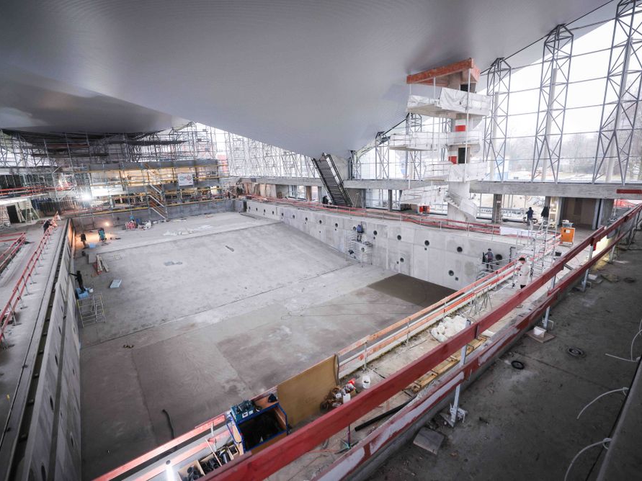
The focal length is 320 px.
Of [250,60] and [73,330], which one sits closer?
[73,330]

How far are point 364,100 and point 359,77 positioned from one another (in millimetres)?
2793

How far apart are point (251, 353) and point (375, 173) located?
17757 millimetres

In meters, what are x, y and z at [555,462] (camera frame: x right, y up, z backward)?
(1.58, -1.50, -2.22)

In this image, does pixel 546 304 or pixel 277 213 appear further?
pixel 277 213

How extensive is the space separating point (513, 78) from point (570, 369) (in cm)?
1810

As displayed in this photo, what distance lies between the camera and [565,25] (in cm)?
1431

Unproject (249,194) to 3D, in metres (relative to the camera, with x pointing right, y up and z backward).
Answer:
(-9.32, 6.03, -40.75)

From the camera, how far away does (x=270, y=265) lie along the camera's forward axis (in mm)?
17704

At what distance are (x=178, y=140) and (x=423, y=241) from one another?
112 ft

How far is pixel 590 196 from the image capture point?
46.9ft

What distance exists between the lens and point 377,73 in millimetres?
13837

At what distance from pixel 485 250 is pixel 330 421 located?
44.6 feet

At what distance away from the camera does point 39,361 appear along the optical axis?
193 inches

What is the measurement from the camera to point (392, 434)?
2.29 metres

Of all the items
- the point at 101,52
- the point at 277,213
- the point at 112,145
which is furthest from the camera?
the point at 112,145

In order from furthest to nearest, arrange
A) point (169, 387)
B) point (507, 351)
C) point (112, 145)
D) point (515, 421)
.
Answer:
point (112, 145) → point (169, 387) → point (507, 351) → point (515, 421)

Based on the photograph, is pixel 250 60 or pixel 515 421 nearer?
pixel 515 421

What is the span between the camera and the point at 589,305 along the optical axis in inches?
175

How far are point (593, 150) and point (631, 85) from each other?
8.71 ft

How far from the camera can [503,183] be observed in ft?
54.0

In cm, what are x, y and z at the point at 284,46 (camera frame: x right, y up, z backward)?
(-123, 654, -1063)

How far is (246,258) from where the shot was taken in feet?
59.9
